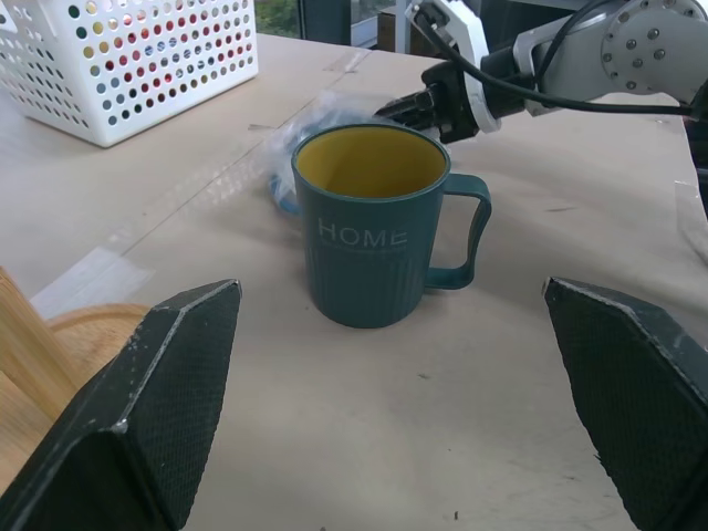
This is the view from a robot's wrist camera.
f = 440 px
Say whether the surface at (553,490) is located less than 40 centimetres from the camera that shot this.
Yes.
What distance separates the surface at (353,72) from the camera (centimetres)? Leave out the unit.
56.7
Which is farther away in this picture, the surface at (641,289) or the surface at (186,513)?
surface at (641,289)
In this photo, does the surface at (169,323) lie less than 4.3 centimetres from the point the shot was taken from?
No.
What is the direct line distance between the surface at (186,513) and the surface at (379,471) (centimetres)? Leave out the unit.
14.1
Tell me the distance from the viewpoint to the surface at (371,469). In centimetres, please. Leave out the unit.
19.6
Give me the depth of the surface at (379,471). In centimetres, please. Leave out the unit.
19.5
